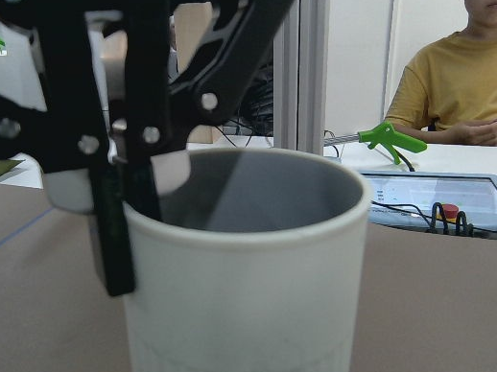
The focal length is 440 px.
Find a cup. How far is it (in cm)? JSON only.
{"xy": [242, 306], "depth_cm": 10.8}
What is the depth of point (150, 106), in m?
0.12
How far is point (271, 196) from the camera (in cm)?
17.0
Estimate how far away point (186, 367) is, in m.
0.12
